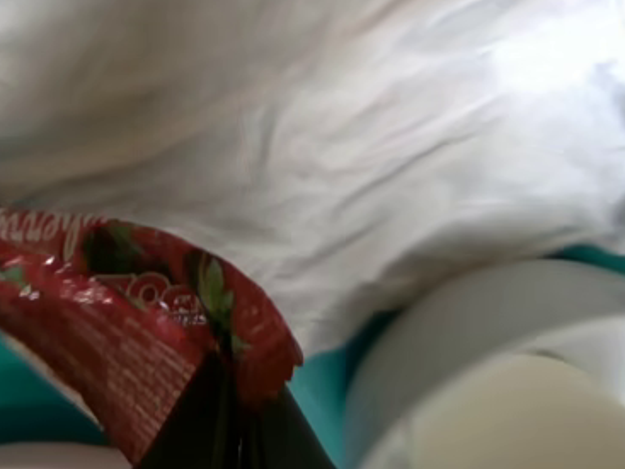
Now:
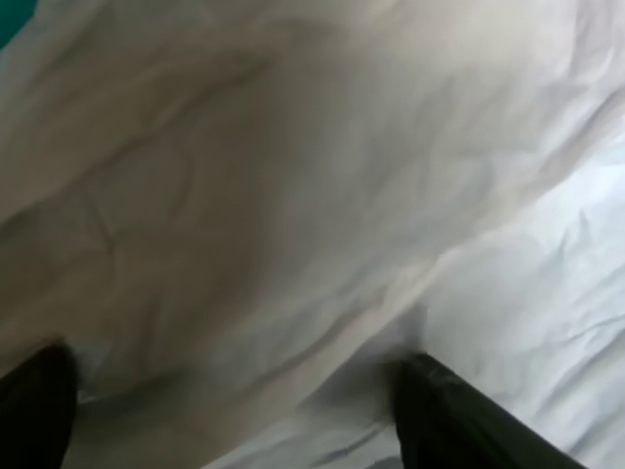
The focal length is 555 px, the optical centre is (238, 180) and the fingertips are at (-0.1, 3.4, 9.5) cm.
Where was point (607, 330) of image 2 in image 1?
[391, 164]
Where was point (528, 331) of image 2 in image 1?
[343, 155]
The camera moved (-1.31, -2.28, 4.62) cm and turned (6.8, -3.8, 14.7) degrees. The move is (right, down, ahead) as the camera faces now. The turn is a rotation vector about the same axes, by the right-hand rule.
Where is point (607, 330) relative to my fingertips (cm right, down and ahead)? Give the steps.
In image 1: (391, 164)
Lens distortion: small
With the camera's turn undone = (391, 164) rotated by (-6.8, 3.8, -14.7) degrees = (430, 186)
Disparity in x = 430 − 607 = -177 px
Pixels from centre = 430 − 238 = 192 px
Depth = (focal length × move right − pixels from centre × move ahead) ÷ disparity = (555 × (-1.31) − 192 × 4.62) ÷ (-177) = (-727.05 − 887.04) ÷ (-177) = -1614.09 ÷ (-177) = 9.1 cm
Right of the camera = (x − centre x) × depth ÷ focal length = (607 − 238) × 9.1 ÷ 555 = 6.1 cm
Down from the camera = (y − centre y) × depth ÷ focal length = (330 − 180) × 9.1 ÷ 555 = 2.5 cm
From the fingertips = (right, down, depth) − fingertips = (6.1, 2.5, 9.1) − (-0.1, 3.4, 9.5) = (6.2, -0.9, -0.4) cm
Is that point where the fingertips would close? no
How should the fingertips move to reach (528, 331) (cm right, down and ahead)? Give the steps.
In image 1: (343, 155)
Lens distortion: small
With the camera's turn undone = (343, 155) rotated by (-6.8, 3.8, -14.7) degrees = (380, 189)
Disparity in x = 380 − 528 = -148 px
Pixels from centre = 380 − 238 = 142 px
Depth = (focal length × move right − pixels from centre × move ahead) ÷ disparity = (555 × (-1.31) − 142 × 4.62) ÷ (-148) = (-727.05 − 656.04) ÷ (-148) = -1383.09 ÷ (-148) = 9.3 cm
Right of the camera = (x − centre x) × depth ÷ focal length = (528 − 238) × 9.3 ÷ 555 = 4.9 cm
Down from the camera = (y − centre y) × depth ÷ focal length = (331 − 180) × 9.3 ÷ 555 = 2.5 cm
From the fingertips = (right, down, depth) − fingertips = (4.9, 2.5, 9.3) − (-0.1, 3.4, 9.5) = (5.0, -0.9, -0.2) cm
Is that point where the fingertips would close? no
